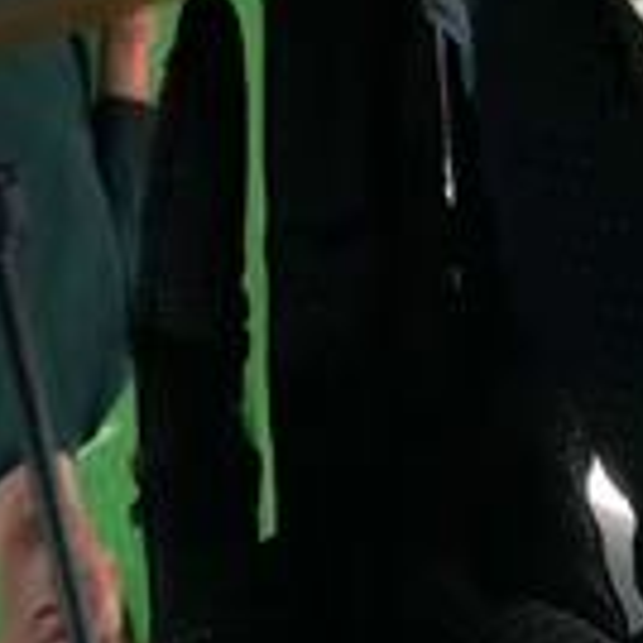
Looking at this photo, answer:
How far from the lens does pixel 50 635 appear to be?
2.567 ft

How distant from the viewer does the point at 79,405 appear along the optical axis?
0.835 meters

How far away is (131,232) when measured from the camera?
2.742 ft

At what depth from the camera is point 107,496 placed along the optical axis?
4.004 ft

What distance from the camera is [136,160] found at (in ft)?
2.702

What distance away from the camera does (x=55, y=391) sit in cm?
80.2
